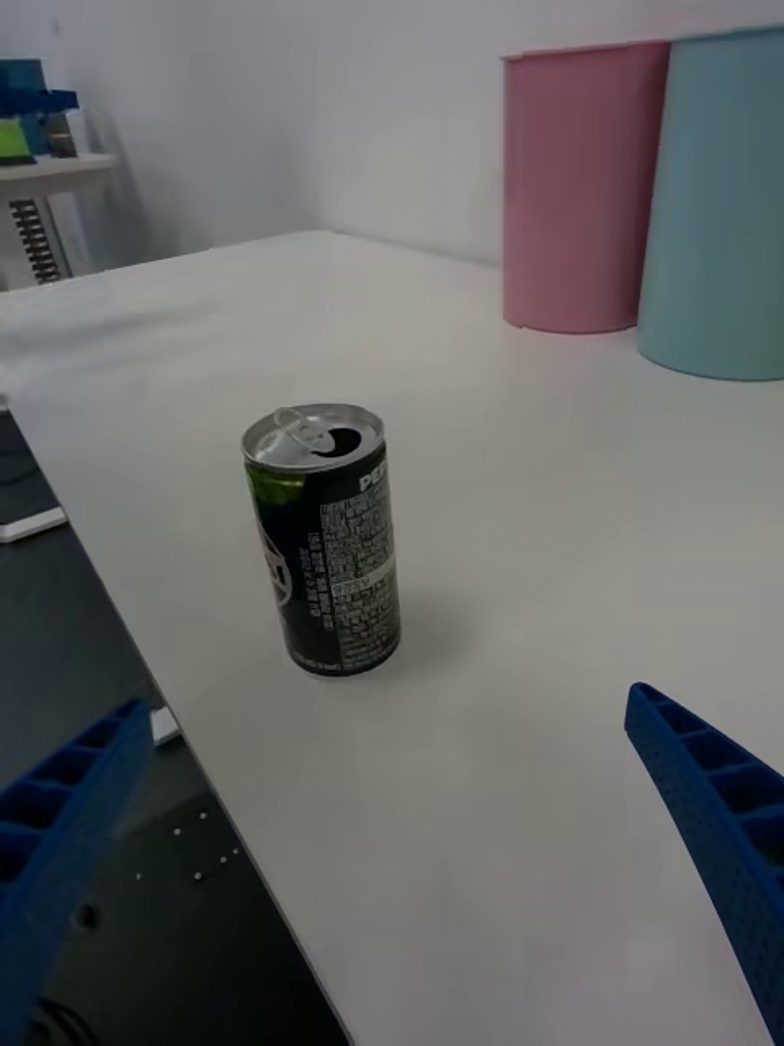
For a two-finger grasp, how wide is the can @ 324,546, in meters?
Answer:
0.050 meters.
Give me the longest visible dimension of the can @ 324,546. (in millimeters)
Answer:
112 millimeters.
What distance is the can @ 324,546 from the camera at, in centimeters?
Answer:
23.1 centimeters.
